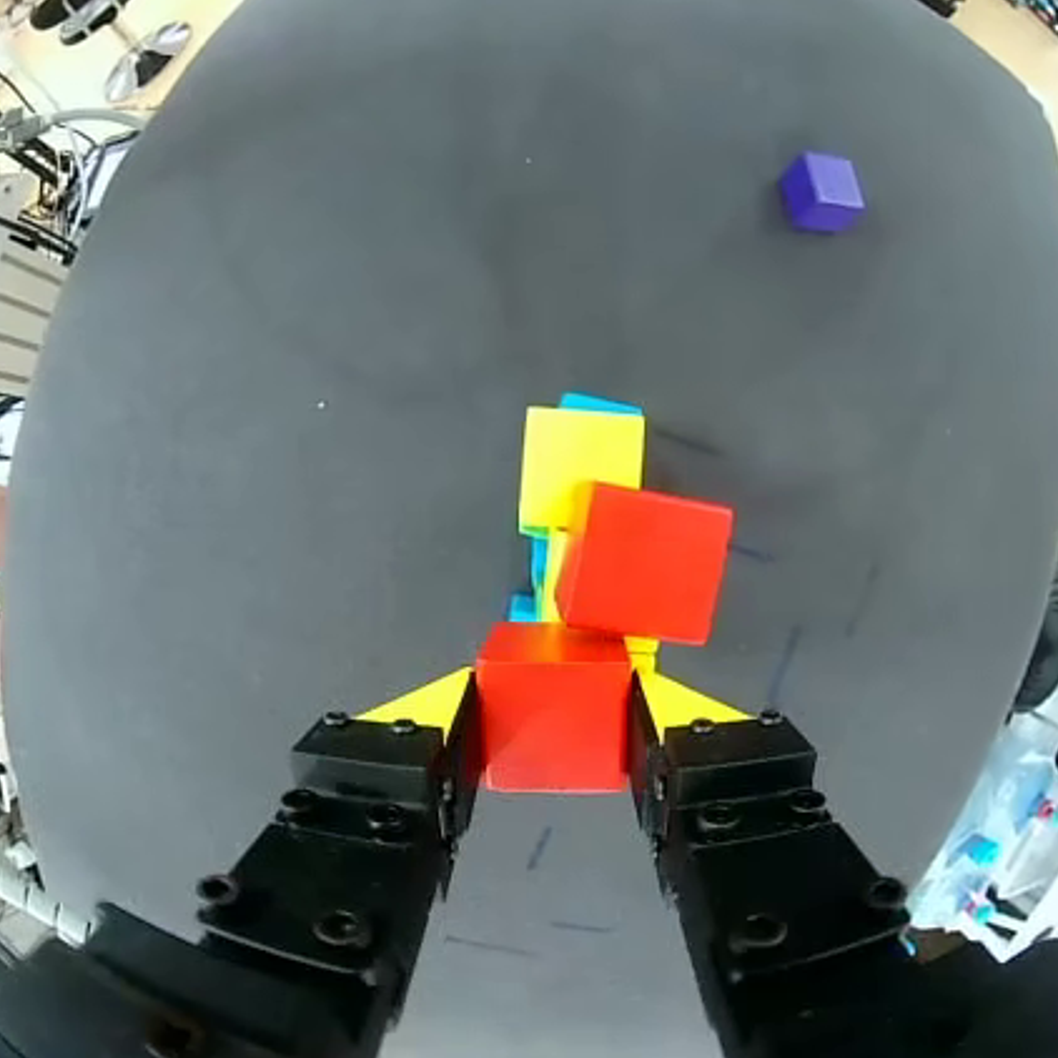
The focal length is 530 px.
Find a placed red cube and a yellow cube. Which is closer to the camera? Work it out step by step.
Placed red cube: at (643, 570), depth ≈ 10.6 cm
Yellow cube: at (575, 450), depth ≈ 13.3 cm
Compare the depths: 10.6 < 13.3
Closer: placed red cube
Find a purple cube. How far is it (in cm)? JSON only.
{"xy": [821, 189], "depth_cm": 20.4}
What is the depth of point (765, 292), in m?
0.23
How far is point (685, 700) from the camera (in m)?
0.10
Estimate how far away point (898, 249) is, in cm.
23.3
